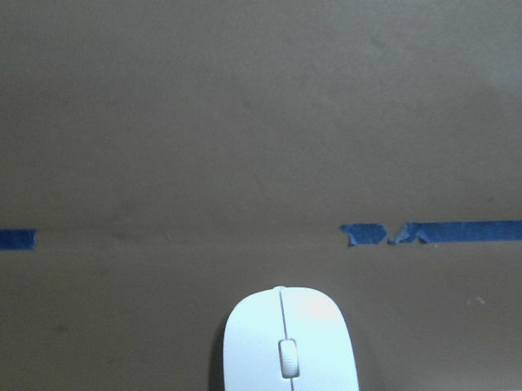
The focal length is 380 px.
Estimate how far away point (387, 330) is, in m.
0.18
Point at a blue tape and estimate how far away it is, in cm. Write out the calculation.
Position in the image: (361, 234)
Edges: (348, 235), (386, 233)
Apparent size = sqrt((386 - 348)^2 + (235 - 233)^2) = 38 px
Actual size: about 1.8 cm
Distance from the camera = focal length * actual size / apparent size = 380 * 1.8 / 38 = 18.0 cm
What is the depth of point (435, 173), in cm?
17.9
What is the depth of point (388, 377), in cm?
18.2
